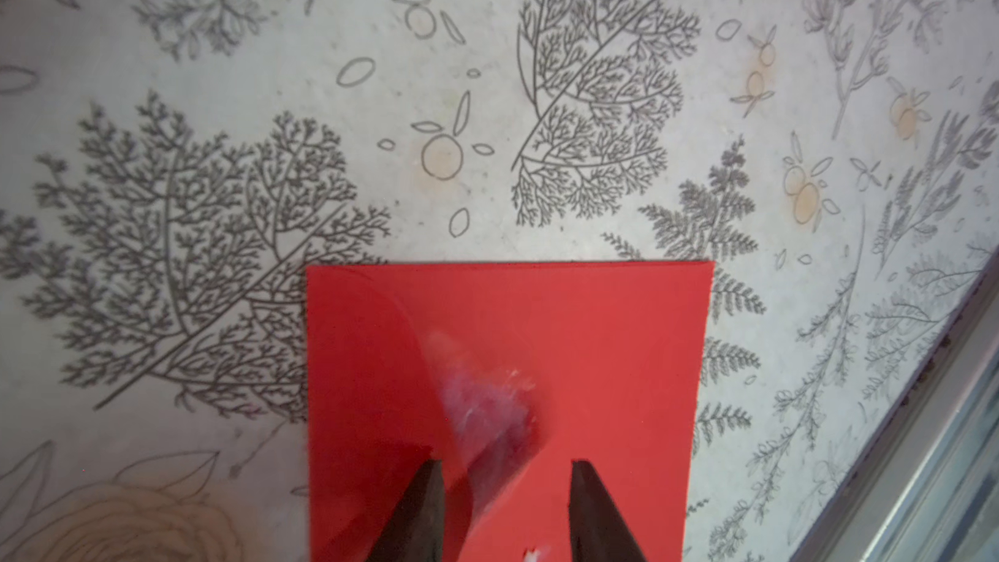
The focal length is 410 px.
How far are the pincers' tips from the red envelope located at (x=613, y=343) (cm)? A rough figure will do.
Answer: I'd put it at 4 cm.
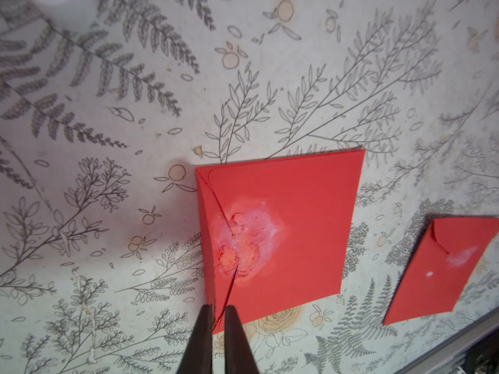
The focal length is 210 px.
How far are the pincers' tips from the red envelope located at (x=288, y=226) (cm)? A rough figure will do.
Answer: I'd put it at 6 cm.
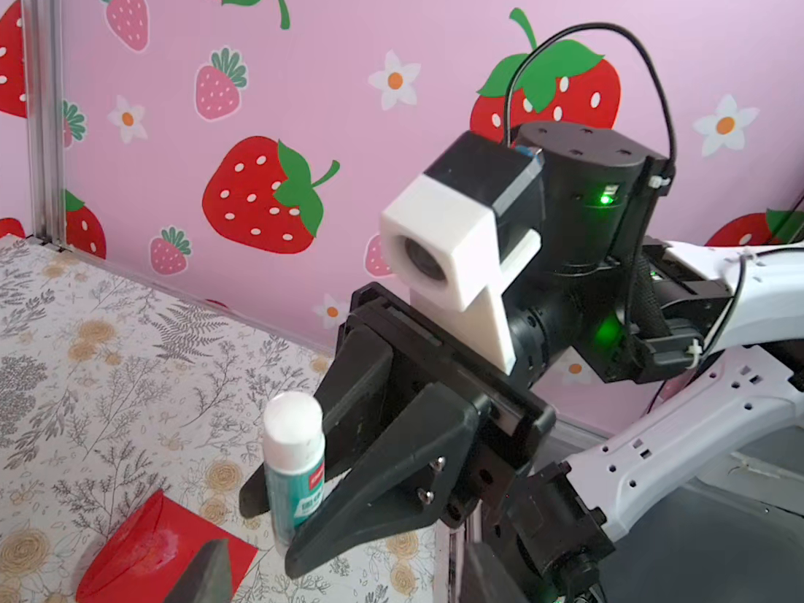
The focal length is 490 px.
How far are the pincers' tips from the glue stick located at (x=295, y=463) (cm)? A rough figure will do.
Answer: I'd put it at 6 cm.
